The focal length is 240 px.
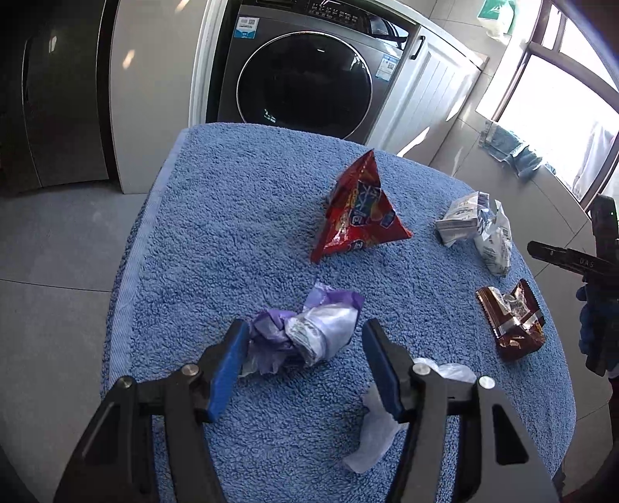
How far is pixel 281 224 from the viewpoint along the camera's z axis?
0.622 ft

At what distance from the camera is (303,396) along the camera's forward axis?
11.5 cm

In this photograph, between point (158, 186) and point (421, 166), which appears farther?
point (421, 166)

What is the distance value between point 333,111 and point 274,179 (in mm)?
711

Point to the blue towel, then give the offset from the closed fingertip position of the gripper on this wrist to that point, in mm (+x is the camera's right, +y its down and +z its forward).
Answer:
[231,231], offset (-54, -56, 37)

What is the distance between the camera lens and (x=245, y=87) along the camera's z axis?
2.032 feet

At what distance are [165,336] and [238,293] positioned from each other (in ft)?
0.17

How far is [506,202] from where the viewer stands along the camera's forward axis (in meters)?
0.66

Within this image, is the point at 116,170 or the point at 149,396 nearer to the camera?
the point at 149,396

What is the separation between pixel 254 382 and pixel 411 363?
0.261 feet

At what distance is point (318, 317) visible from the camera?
11.3 cm

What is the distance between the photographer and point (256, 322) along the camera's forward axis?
110 mm

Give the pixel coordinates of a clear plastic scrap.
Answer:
(375, 425)

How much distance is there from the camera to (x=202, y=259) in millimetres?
147

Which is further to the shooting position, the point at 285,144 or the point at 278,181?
the point at 285,144

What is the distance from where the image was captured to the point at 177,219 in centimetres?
16.0

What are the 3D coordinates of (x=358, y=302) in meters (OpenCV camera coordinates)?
(0.028, 0.022, 0.123)

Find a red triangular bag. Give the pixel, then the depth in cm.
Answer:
[359,216], 18.2 cm

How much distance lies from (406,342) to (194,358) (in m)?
0.14

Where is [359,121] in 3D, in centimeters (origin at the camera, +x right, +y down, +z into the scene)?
(20.6, -53.6, 78.5)
